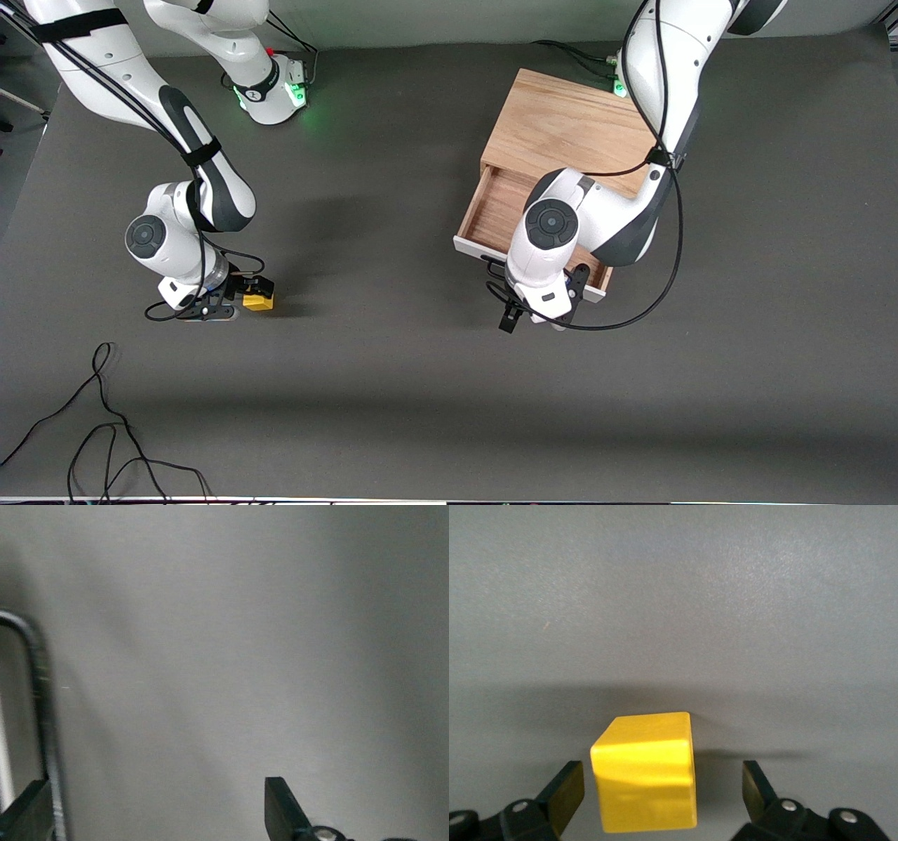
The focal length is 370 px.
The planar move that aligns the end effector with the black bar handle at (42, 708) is 4.9 centimeters to the left and 4.5 centimeters up.
